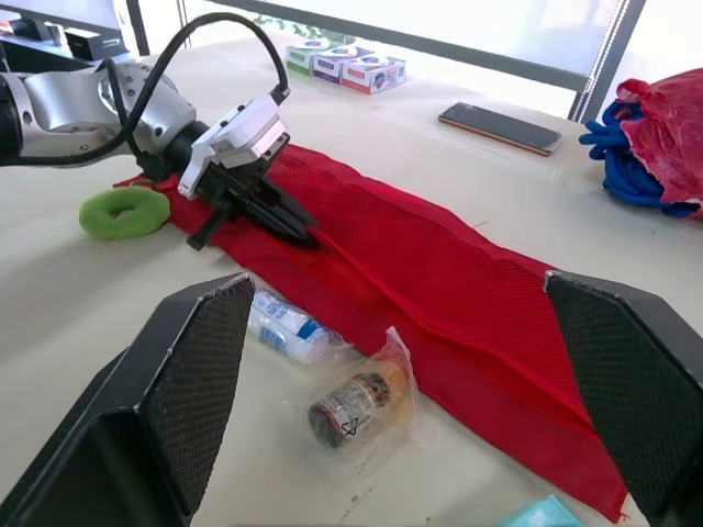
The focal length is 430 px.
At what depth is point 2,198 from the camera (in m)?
0.406

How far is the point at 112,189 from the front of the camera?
425mm

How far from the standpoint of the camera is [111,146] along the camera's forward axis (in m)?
0.306

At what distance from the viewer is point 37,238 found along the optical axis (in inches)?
14.41

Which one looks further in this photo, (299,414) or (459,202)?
(459,202)

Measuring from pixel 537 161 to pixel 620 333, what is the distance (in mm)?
493

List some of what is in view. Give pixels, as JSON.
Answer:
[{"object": "green foam ring", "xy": [123, 211]}]

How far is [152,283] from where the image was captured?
1.086ft

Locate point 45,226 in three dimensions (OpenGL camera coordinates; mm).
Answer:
(-274, 30, -378)

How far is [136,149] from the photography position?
0.332m

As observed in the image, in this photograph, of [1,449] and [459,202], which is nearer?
[1,449]

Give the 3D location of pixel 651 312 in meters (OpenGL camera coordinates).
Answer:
(0.050, -0.009, -0.071)

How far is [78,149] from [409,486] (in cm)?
32.3

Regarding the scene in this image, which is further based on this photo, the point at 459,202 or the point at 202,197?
the point at 459,202

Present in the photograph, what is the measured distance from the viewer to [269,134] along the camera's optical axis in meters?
0.307

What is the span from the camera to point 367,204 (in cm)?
39.6

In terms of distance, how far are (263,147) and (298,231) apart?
0.261 feet

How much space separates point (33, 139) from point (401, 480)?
12.80 inches
